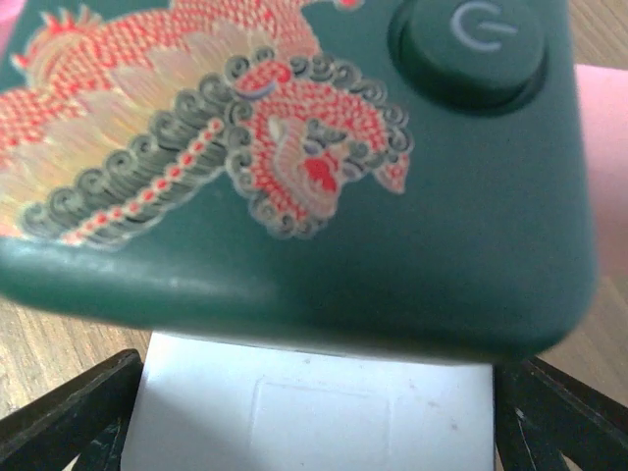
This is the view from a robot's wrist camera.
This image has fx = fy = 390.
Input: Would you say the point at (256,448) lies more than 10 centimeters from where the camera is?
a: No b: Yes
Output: a
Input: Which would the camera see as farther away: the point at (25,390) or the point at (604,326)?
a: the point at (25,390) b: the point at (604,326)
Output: b
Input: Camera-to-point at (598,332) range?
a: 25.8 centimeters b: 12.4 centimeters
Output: b
